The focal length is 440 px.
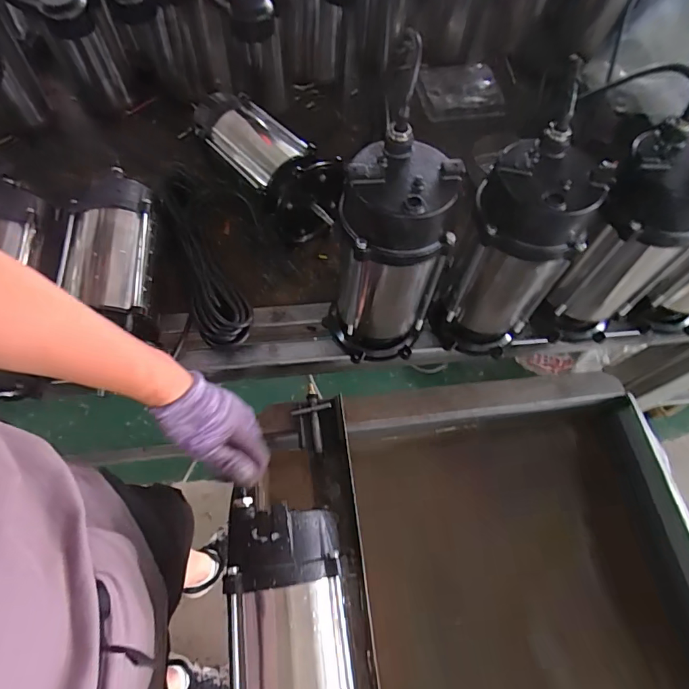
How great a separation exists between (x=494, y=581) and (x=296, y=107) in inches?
37.00

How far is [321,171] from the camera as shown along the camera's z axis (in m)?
0.642

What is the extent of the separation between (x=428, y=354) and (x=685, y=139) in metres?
0.395

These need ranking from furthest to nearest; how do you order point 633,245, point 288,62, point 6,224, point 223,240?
point 288,62, point 223,240, point 6,224, point 633,245

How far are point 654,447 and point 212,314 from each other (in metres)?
0.662

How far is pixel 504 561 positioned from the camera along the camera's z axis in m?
0.555

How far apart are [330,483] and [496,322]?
31.6 centimetres

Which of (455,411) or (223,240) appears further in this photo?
(223,240)

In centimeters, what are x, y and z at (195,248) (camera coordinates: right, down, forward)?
(-22.6, -14.6, 66.3)

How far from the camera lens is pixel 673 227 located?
18.78 inches

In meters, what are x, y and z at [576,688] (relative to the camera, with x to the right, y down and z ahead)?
(0.330, 0.490, 0.622)

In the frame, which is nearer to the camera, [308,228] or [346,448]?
[346,448]

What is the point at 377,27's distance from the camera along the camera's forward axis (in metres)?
0.877

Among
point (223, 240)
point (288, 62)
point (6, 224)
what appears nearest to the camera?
point (6, 224)

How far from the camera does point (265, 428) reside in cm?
59.5

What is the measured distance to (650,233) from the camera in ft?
1.605

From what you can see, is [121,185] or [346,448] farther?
[121,185]

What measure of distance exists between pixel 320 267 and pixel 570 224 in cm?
39.8

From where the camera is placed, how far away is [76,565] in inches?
12.67

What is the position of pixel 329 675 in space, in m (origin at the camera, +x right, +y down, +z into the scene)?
(-0.013, 0.287, 0.379)

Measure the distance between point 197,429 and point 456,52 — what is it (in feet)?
3.791

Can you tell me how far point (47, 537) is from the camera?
1.046 ft

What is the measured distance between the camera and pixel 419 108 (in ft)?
3.080
